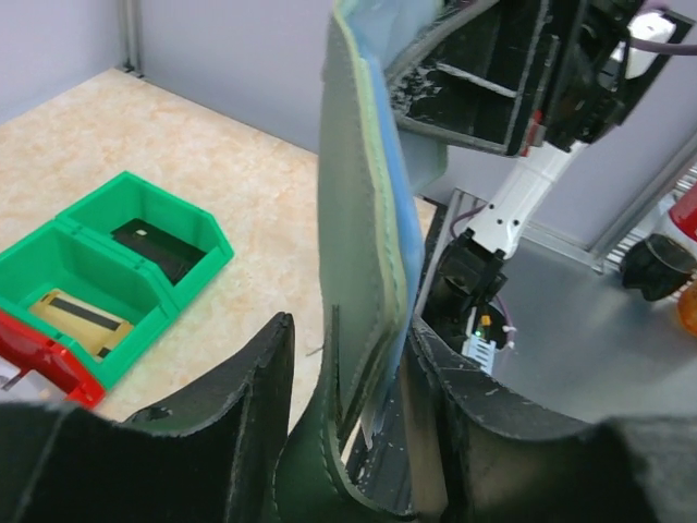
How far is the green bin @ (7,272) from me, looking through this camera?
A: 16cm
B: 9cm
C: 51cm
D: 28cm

C

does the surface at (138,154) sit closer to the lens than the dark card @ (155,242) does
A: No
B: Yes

A

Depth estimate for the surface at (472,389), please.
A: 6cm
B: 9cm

B

